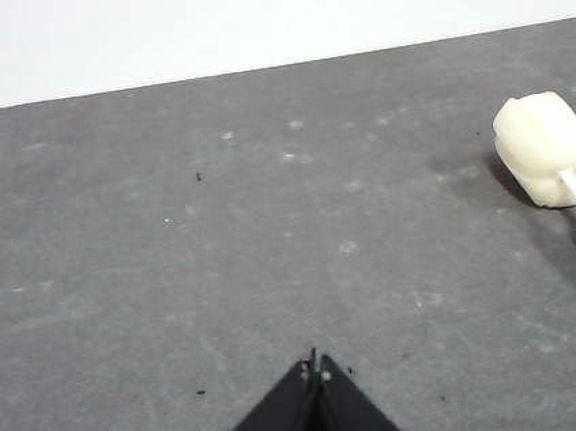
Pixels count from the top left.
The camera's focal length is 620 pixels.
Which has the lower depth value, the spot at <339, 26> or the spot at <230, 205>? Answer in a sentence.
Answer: The nearer to the camera, of the spot at <339, 26> and the spot at <230, 205>, is the spot at <230, 205>.
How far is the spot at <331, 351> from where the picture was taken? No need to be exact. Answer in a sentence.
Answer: Looking through the camera, the spot at <331, 351> is about 305 millimeters away.
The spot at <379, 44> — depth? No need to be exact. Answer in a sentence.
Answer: The spot at <379, 44> is at a depth of 743 millimeters.
